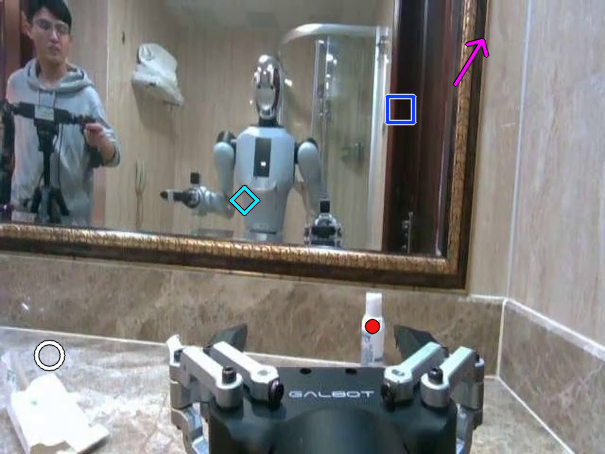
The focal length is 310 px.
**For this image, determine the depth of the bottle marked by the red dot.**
50 centimetres or so.

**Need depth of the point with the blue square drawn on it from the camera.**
I'd estimate 128 centimetres.

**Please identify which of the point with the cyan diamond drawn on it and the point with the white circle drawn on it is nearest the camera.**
The point with the white circle drawn on it is nearer the lens.

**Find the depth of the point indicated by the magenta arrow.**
The depth is 62 centimetres.

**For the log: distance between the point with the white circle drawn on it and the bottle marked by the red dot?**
Somewhere around 61 centimetres.

